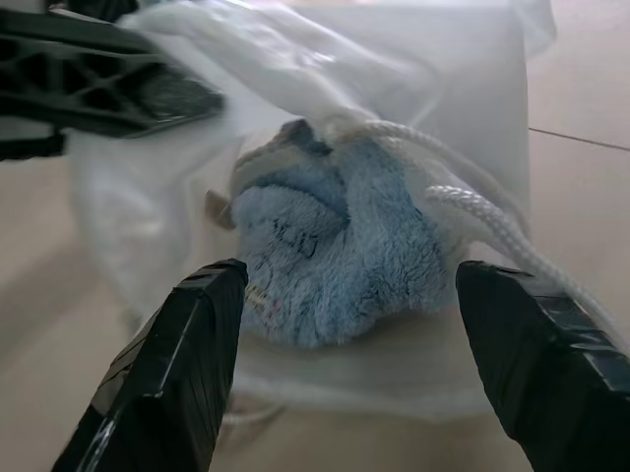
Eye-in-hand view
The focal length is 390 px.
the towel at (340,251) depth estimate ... 133 mm
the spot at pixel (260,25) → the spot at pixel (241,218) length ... 65 mm
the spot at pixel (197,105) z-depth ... 116 mm
